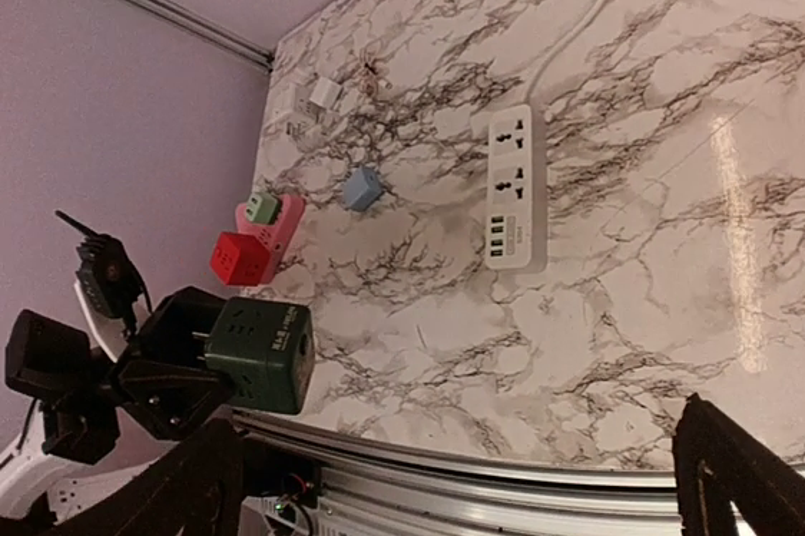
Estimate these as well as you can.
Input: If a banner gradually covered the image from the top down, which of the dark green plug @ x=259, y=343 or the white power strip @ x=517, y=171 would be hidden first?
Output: the white power strip
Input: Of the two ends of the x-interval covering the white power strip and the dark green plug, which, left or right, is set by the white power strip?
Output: right
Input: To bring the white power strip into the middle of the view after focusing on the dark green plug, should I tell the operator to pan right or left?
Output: right
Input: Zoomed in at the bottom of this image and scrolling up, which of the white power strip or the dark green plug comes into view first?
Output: the dark green plug
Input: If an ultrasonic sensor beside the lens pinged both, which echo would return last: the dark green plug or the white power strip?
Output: the white power strip
